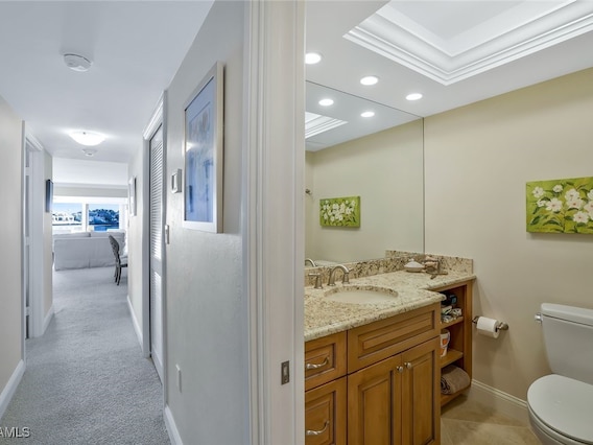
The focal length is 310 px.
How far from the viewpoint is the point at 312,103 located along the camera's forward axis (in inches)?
83.1

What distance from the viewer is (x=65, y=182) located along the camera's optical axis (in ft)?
31.7

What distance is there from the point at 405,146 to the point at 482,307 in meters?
1.39

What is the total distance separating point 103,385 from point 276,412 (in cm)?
239

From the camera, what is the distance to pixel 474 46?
71.5 inches

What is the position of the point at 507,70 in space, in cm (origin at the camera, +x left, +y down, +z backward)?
(-125, -90, -185)

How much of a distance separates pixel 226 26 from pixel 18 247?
8.81 ft

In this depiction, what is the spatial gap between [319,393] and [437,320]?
2.86ft

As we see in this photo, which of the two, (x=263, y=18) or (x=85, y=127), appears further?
(x=85, y=127)

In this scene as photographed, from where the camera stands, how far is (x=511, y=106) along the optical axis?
2.15m

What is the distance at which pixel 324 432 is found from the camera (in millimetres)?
1216

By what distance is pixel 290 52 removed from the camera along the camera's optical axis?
0.85 meters

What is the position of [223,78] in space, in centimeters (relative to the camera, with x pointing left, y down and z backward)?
(26, -52, -111)

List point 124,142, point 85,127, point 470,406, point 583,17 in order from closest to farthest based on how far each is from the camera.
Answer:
point 583,17
point 470,406
point 85,127
point 124,142

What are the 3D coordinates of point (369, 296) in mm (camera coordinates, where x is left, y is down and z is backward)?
(-452, 459, -1935)

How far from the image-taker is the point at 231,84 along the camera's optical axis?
3.48 feet

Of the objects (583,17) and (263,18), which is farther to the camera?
(583,17)

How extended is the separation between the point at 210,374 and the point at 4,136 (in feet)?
7.86

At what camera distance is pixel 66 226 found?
438 inches

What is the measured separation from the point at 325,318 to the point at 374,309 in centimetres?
26

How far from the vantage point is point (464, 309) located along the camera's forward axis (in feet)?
7.67

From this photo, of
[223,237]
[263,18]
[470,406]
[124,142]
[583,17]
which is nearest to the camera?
[263,18]

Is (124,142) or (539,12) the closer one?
(539,12)
